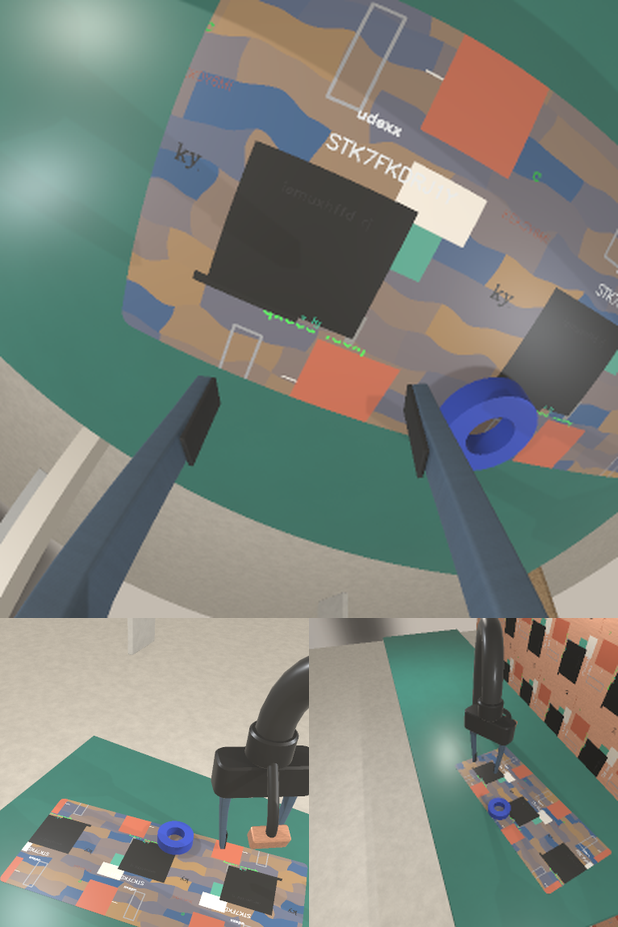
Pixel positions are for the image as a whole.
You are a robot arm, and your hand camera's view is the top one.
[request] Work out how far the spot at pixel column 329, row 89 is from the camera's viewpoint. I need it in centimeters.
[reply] ~13.5 cm
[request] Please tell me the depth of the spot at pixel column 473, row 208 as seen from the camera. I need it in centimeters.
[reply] ~15.1 cm
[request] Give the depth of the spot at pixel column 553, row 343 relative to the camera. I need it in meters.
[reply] ~0.178 m
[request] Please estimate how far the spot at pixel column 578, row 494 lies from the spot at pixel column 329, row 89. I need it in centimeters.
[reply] ~38.9 cm
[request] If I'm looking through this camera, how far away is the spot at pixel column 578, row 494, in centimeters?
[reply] ~24.5 cm
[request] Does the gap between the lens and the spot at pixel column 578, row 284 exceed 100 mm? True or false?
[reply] true
